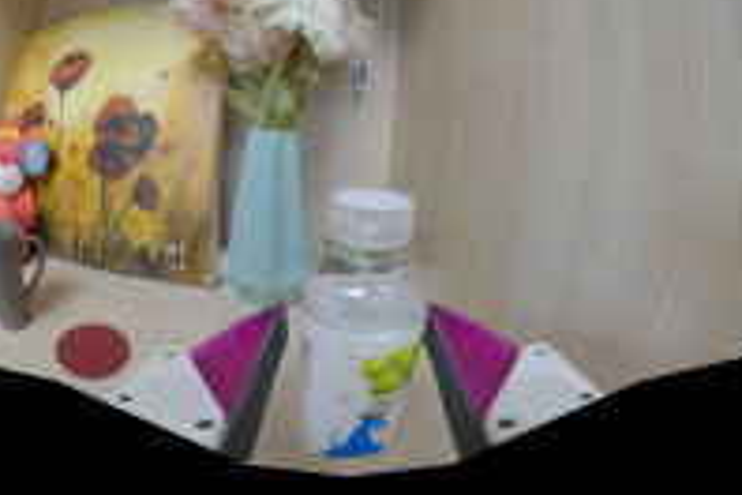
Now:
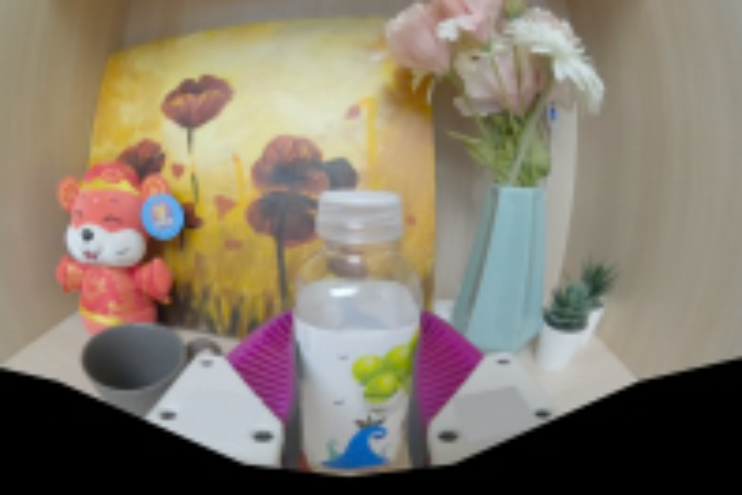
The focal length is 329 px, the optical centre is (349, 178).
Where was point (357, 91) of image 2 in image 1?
[170, 59]
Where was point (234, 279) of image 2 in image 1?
[75, 210]
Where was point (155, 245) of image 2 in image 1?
[30, 180]
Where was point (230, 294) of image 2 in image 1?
[73, 223]
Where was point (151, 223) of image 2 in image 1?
[28, 161]
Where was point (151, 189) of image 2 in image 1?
[30, 136]
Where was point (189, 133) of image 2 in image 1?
[61, 95]
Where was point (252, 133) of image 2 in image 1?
[97, 93]
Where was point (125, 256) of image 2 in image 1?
[9, 186]
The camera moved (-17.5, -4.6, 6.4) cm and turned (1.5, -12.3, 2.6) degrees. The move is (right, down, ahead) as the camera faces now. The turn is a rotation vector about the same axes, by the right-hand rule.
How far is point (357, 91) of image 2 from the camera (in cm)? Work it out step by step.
Match in image 1: (170, 59)
Lens distortion: too large to triangulate
Depth ≈ 36.4 cm
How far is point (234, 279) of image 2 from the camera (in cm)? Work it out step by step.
Match in image 1: (75, 210)
Lens distortion: too large to triangulate
Depth ≈ 35.5 cm
